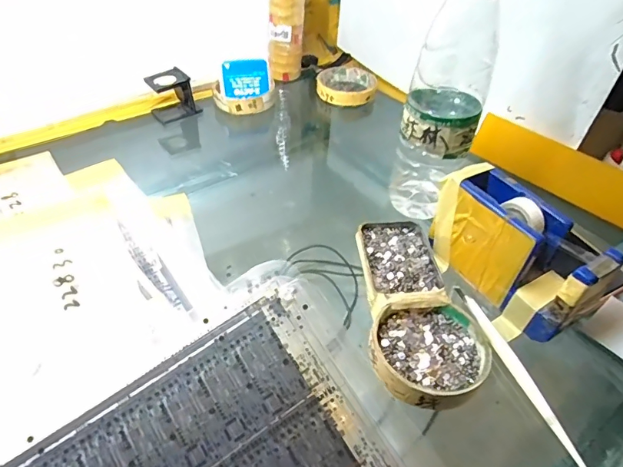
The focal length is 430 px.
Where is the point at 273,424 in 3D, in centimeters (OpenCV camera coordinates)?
(-1.9, 9.8, 22.0)

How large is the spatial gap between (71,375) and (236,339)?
14.1 cm

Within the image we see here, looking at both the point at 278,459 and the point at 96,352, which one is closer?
the point at 278,459

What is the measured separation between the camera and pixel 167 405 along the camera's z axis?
0.731ft

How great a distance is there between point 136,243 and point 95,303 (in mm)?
66

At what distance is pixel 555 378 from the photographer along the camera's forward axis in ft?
1.589

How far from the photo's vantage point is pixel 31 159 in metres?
0.456

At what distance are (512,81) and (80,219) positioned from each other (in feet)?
1.581

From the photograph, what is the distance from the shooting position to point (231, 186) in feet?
2.343

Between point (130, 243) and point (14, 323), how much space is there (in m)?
0.103

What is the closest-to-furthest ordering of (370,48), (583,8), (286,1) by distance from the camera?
(583,8) < (286,1) < (370,48)

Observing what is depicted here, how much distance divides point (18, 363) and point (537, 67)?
1.781 ft

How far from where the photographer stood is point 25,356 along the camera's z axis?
0.301m

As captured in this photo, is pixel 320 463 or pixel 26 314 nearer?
pixel 320 463

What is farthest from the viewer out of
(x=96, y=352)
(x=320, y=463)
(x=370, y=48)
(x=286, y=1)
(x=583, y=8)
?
(x=370, y=48)

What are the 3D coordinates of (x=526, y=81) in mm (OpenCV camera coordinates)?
(240, -169, 474)

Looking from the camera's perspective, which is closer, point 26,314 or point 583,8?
point 26,314

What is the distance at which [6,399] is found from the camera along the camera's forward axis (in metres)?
0.279

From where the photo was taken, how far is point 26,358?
0.986ft

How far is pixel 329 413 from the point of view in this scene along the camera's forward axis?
221 mm

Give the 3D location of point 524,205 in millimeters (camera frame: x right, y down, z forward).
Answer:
(161, -21, 321)

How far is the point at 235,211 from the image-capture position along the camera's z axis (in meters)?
0.722

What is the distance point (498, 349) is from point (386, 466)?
0.152 m
